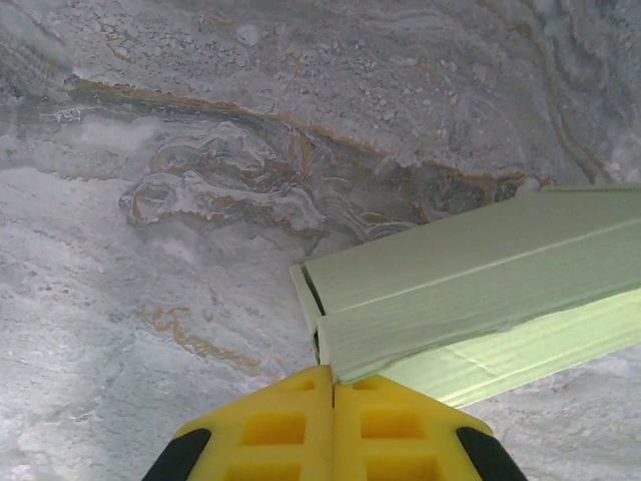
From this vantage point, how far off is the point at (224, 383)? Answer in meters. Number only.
0.219
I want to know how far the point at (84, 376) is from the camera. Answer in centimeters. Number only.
20.8
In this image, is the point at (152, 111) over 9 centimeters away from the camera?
Yes.
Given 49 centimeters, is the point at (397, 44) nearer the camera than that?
Yes.
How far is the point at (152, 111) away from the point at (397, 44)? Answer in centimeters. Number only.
13.1
